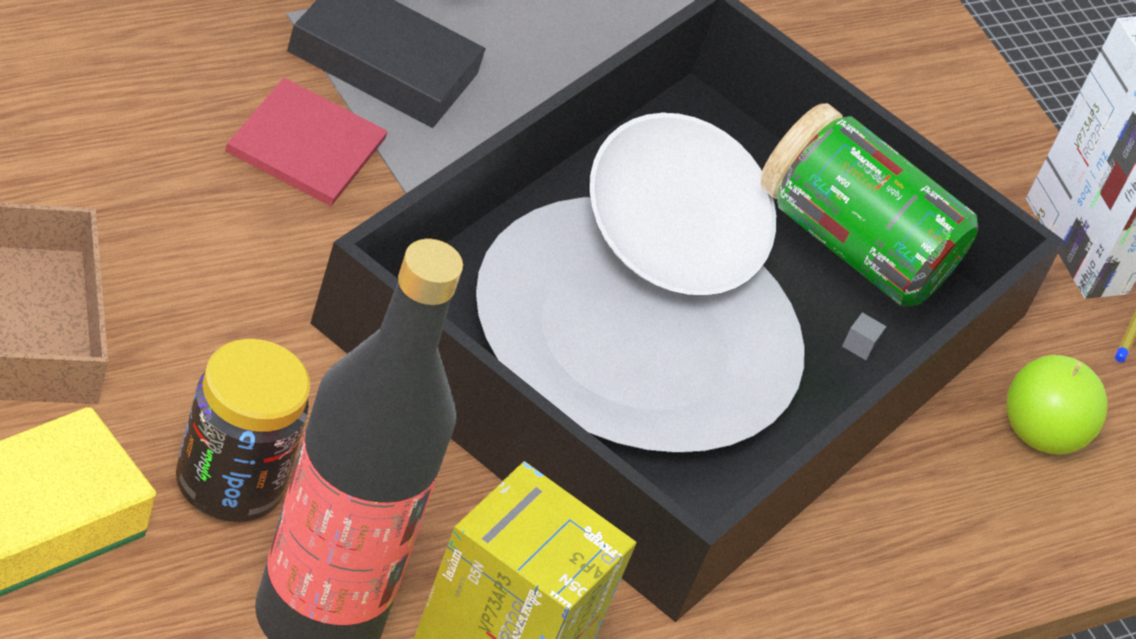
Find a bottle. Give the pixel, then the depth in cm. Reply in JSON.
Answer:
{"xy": [366, 468], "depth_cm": 168.7}

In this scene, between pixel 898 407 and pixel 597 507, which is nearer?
pixel 597 507

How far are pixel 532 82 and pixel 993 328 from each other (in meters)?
0.36

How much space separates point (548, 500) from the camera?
177.6cm

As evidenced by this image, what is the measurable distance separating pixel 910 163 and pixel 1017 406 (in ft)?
0.56

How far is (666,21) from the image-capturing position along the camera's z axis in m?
2.15

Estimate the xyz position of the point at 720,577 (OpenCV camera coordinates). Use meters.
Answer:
(0.092, 0.155, 1.916)

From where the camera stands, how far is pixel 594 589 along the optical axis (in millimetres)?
1751

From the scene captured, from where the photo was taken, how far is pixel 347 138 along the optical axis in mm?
2093

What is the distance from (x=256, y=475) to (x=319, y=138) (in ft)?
1.08

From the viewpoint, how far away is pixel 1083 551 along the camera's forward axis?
6.639 ft

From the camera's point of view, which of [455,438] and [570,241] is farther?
[570,241]

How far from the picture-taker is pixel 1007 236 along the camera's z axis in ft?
6.95

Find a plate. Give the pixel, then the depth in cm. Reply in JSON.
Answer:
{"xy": [635, 338], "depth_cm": 203.7}

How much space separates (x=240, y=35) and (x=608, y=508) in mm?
470

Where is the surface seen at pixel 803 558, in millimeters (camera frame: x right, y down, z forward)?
(145, 147, 1960)

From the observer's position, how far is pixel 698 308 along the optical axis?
2070 millimetres

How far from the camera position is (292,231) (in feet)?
6.68

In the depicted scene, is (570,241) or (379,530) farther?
(570,241)
